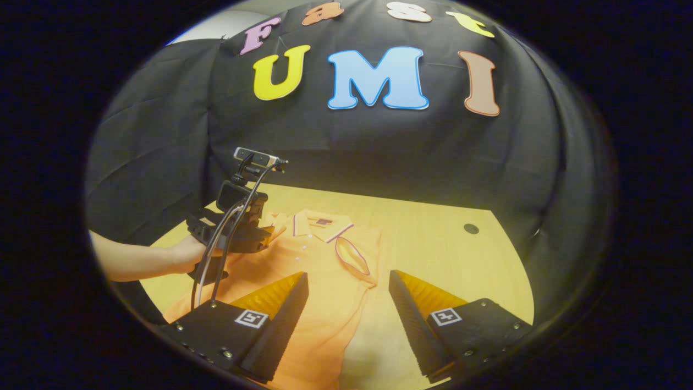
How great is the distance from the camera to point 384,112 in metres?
0.52

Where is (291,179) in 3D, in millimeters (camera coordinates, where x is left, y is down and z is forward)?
(240, -79, 736)

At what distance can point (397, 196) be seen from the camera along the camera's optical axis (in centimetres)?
62.9

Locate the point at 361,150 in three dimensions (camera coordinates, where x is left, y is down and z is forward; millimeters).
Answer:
(-53, -175, 597)

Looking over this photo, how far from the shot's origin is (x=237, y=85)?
592 millimetres

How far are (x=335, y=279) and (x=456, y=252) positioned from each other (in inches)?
11.97

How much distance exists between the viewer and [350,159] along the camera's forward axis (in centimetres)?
62.3

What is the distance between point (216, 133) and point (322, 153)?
2.361 feet

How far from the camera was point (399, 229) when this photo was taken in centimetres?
46.6

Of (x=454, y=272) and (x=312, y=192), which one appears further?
(x=312, y=192)

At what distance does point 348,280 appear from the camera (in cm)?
31.3

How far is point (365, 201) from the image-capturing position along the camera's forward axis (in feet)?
2.02

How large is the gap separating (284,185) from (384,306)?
0.68 m

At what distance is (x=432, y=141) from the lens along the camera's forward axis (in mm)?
507

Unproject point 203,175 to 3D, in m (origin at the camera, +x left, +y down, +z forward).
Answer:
(0.891, -0.143, 0.824)

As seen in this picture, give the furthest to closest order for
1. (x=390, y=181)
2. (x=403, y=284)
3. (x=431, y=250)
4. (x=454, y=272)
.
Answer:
1. (x=390, y=181)
2. (x=431, y=250)
3. (x=454, y=272)
4. (x=403, y=284)

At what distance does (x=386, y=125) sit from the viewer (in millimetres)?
533

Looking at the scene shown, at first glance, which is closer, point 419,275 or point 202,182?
point 419,275

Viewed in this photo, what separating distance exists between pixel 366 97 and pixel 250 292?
698mm

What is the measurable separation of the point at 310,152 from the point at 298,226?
342 mm

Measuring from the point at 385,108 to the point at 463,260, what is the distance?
55.8cm

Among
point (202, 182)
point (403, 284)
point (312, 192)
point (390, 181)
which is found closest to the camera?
point (403, 284)
